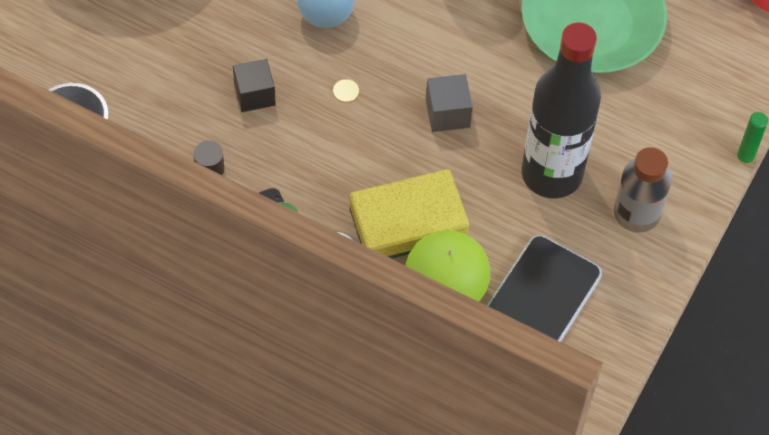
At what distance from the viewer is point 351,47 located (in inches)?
77.62

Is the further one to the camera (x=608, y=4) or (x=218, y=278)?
(x=608, y=4)

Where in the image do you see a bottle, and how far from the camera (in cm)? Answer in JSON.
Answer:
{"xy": [643, 190], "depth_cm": 181.8}

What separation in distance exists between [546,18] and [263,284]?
2.558 feet

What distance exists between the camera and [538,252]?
185.7 cm

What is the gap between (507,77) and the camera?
1960 mm

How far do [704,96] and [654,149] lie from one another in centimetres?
16.7

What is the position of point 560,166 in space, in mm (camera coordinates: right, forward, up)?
(163, 1841, 47)

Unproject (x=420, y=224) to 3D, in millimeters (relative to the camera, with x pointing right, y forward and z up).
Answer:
(33, 1844, -6)

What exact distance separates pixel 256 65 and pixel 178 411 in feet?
1.505

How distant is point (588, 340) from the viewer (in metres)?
1.824

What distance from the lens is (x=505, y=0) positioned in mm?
2004

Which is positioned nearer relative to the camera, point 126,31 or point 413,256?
point 413,256

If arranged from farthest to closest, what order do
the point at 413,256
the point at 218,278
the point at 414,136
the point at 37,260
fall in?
1. the point at 414,136
2. the point at 413,256
3. the point at 37,260
4. the point at 218,278

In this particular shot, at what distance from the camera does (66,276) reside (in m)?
1.455

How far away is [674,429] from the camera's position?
2.686m

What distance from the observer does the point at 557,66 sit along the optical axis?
5.713ft

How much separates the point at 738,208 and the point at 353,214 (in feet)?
3.683

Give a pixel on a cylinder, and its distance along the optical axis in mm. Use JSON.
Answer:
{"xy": [753, 137], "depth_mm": 1877}
